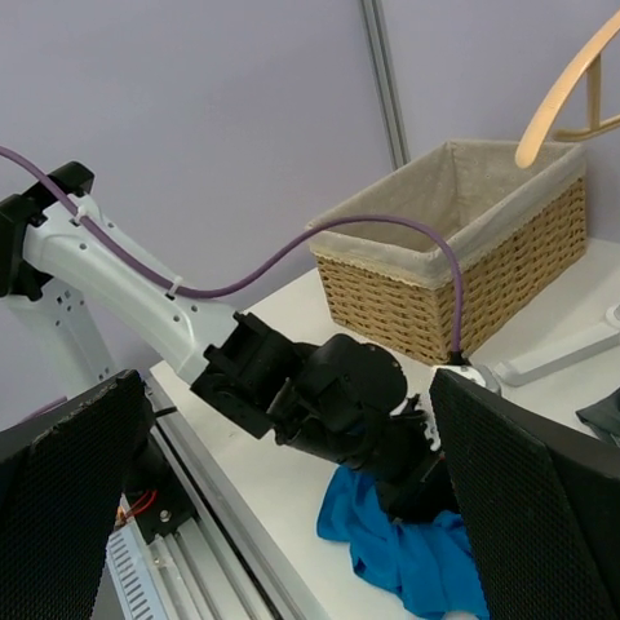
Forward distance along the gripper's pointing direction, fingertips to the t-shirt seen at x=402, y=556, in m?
Approximately 0.036 meters.
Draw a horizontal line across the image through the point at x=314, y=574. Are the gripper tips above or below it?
Above.
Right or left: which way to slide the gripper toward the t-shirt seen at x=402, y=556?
Right.
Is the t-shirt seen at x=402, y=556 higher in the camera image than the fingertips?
No.
